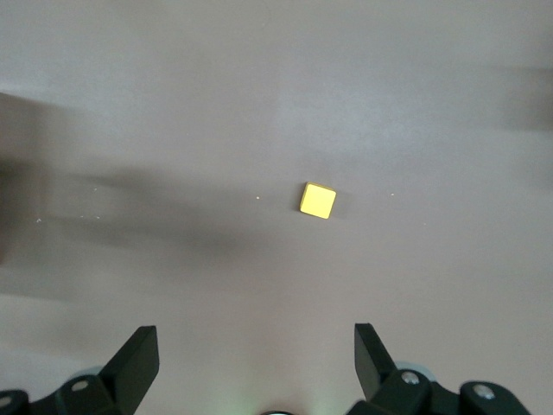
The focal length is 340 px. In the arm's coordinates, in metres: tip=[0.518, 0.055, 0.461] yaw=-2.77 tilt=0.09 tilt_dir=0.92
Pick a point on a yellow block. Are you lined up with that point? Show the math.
Yellow block: pixel (317, 201)
Spot straight below the gripper: (289, 200)
Error right in the picture ≈ 0.050 m
Error up in the picture ≈ 0.005 m
Picture right, in the arm's axes = (cos(yaw), sin(yaw)) = (cos(-2.77), sin(-2.77)) = (-0.932, -0.363)
Picture up, in the arm's axes = (-sin(yaw), cos(yaw)) = (0.363, -0.932)
Move = error right × picture right + error up × picture up = 0.050 × (-0.932, -0.363) + 0.005 × (0.363, -0.932) = (-0.045, -0.023) m
Target = tip + move = (0.518, 0.055) + (-0.045, -0.023) = (0.473, 0.032) m
Length of the move = √((-0.045)² + (-0.023)²) = 0.051 m
Lined up (within 0.02 m)? 0.051 ≥ 0.02, so no
